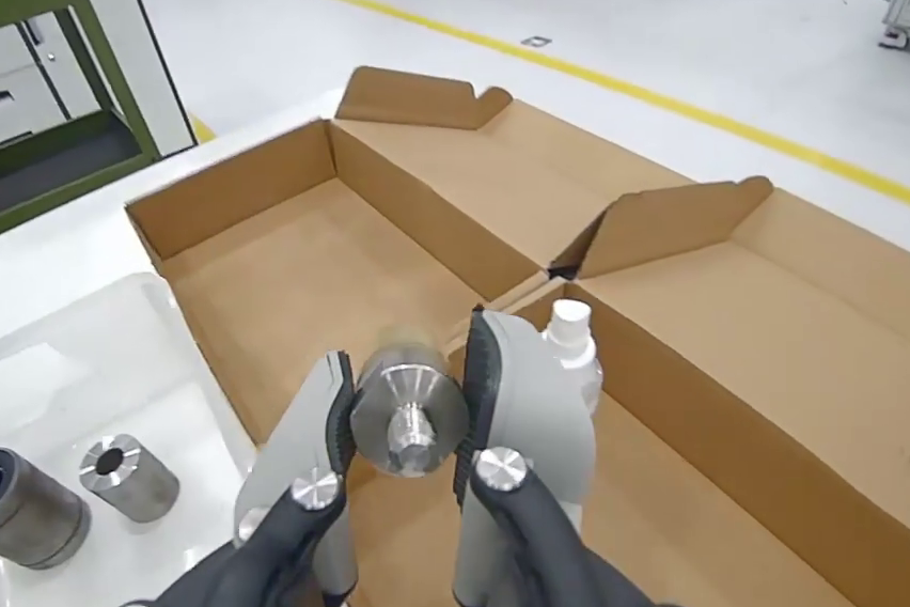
The breadth of the slotted metal cylinder near (125, 479) is about 3.7 cm.
distance from the small white bottle near (571, 332) to the slotted metal cylinder near (125, 479) is roughly 26.4 cm
A ruler laid along the slotted metal cylinder near (125, 479) would read about 6.1 cm.
Between the small white bottle near (571, 332) and the slotted metal cylinder near (125, 479), the greater distance from the camera belongs to the slotted metal cylinder.
The camera is separated from the dark sleeve near (12, 513) by 28.1 cm.
